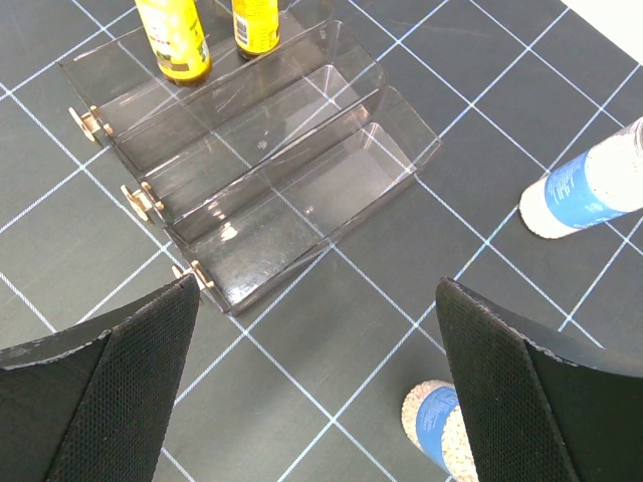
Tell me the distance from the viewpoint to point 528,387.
~8.3 centimetres
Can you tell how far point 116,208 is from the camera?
~35.1 centimetres
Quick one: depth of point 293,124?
~38.7 centimetres
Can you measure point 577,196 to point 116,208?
~39.3 centimetres
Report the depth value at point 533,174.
~40.1 centimetres
